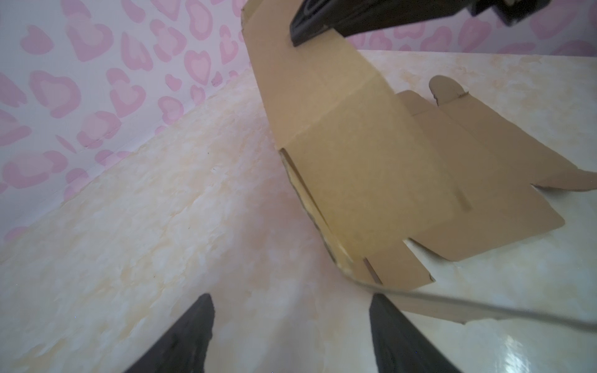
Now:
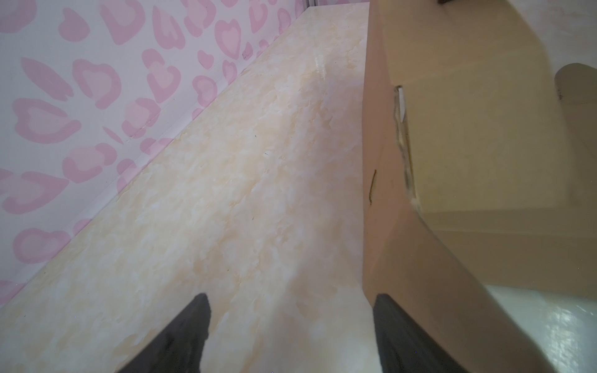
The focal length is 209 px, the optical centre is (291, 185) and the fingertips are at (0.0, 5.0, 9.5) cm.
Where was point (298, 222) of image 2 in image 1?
[229, 232]
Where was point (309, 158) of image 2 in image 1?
[251, 175]
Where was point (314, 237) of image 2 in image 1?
[241, 245]
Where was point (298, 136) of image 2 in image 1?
[245, 155]
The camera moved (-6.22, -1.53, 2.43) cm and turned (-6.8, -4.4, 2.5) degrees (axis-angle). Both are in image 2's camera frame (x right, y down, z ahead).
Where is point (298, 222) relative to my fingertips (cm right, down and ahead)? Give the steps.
In image 1: (229, 232)
Lens distortion: small
Without the rotation = (229, 232) rotated by (6.8, 4.4, -2.5) degrees = (249, 208)
Disparity in x = 249 - 298 = -49 px
Pixels from centre = 249 - 291 = -42 px
Depth = (focal length × move right - pixels from centre × move ahead) / disparity = (209 × (-6.22) - (-42) × 2.43) / (-49) = (-1299.98 - (-102.06)) / (-49) = -1197.92 / (-49) = 24.4 cm
Right of the camera ≈ 0.7 cm
Down from the camera ≈ 4.1 cm
From the fingertips = (right, down, depth) - fingertips = (0.7, 4.1, 24.4) - (0.0, 5.0, 9.5) = (0.7, -0.9, 14.9) cm
Would closing now pinch that exact spot? no
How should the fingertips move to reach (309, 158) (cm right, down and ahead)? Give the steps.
In image 1: (251, 175)
Lens distortion: small
Without the rotation = (251, 175) rotated by (6.8, 4.4, -2.5) degrees = (266, 152)
Disparity in x = 266 - 309 = -43 px
Pixels from centre = 266 - 291 = -25 px
Depth = (focal length × move right - pixels from centre × move ahead) / disparity = (209 × (-6.22) - (-25) × 2.43) / (-43) = (-1299.98 - (-60.75)) / (-43) = -1239.23 / (-43) = 28.8 cm
Right of the camera ≈ 2.4 cm
Down from the camera ≈ -3.5 cm
From the fingertips = (right, down, depth) - fingertips = (2.4, -3.5, 28.8) - (0.0, 5.0, 9.5) = (2.4, -8.5, 19.3) cm
Would closing now pinch that exact spot? no
